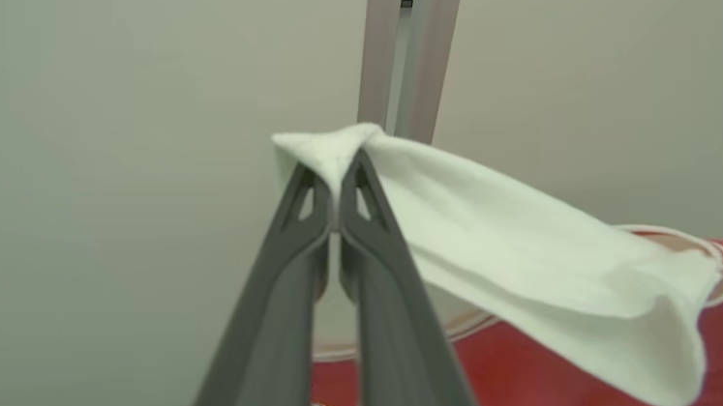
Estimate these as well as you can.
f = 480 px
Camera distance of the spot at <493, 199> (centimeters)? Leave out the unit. 13.3
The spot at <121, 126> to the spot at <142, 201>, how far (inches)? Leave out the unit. 3.3
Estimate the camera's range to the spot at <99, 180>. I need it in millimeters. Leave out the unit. 412
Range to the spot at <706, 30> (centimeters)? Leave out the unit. 47.4
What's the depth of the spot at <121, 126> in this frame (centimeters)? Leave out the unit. 38.6
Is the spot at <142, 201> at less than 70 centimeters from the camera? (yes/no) yes
